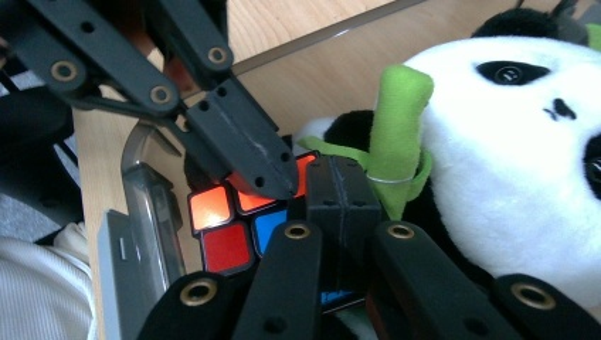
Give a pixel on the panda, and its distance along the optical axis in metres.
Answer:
[510,163], 0.112 metres

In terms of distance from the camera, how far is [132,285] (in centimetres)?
12.7

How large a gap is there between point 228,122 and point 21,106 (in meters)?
0.419

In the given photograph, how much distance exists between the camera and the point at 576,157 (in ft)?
0.362

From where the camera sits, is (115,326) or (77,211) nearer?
(115,326)

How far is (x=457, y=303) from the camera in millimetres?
50

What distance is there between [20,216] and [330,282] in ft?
4.486

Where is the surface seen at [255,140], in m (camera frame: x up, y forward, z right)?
(0.009, 0.094, -0.013)

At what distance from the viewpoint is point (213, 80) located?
0.322 ft

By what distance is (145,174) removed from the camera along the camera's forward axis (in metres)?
0.140

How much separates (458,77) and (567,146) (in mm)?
49

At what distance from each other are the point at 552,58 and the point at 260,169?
0.134m

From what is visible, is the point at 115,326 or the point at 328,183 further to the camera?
the point at 115,326

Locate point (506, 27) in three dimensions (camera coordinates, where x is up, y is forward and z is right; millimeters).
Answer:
(75, 162, 109)

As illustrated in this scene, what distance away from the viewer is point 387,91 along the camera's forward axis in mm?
106

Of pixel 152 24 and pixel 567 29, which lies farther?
pixel 567 29

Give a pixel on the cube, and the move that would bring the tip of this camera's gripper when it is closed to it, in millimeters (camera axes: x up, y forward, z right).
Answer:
(218, 237), offset (-18, 0, -38)

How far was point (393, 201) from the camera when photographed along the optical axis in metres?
0.104

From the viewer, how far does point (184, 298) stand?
0.179 ft
